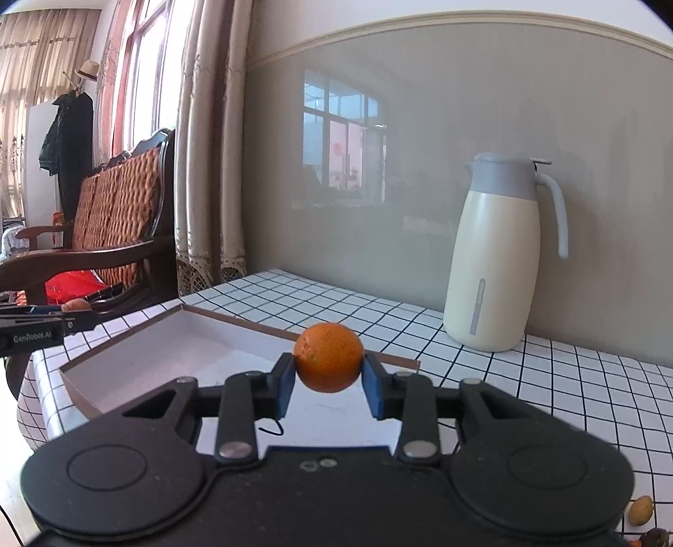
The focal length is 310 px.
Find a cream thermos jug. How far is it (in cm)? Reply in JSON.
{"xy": [496, 251], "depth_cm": 36.7}
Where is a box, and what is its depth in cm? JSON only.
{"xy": [209, 346], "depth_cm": 39.7}
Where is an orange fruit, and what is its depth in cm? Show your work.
Position in the image: (328, 352)
Opposite edges: (328, 322), (328, 392)
Span in pixels = 392 - 322 = 70 px
Physical span ~ 3.2 cm
Depth = focal length * physical span / span in pixels = 310 * 3.2 / 70 = 14.2 cm
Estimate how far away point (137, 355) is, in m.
0.344
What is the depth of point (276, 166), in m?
0.713
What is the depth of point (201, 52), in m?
0.572
